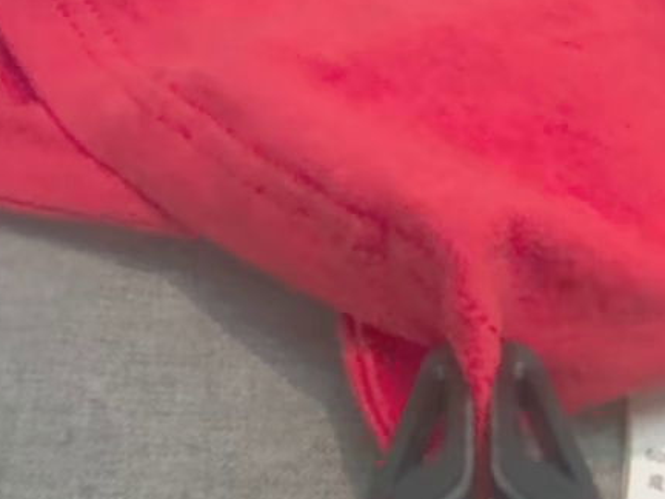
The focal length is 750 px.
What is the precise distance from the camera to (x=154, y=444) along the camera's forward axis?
125 millimetres

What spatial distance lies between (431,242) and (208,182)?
4.4 centimetres

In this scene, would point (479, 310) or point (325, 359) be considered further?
point (325, 359)

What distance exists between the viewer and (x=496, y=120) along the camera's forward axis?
4.96 inches

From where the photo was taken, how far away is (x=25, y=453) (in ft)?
0.41

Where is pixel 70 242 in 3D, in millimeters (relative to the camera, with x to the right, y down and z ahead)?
(-46, -1, 150)

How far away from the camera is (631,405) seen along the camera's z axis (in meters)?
0.13

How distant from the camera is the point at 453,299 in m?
0.10

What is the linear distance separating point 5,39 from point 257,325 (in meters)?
0.08

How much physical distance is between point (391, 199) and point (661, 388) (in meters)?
0.07

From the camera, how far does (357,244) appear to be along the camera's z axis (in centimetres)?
11.9

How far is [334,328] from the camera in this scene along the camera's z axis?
0.457ft

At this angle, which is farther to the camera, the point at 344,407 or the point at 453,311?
the point at 344,407

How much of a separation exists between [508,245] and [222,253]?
60 millimetres

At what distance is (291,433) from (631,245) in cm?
6.3

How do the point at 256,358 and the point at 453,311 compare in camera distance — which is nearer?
the point at 453,311

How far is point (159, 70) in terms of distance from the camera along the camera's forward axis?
14.6 centimetres

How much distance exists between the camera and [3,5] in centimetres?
16.9

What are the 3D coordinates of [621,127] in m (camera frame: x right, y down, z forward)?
(0.048, -0.021, 0.124)

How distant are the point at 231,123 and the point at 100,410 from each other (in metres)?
0.05

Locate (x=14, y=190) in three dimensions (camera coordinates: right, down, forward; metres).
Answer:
(-0.055, -0.010, 0.149)
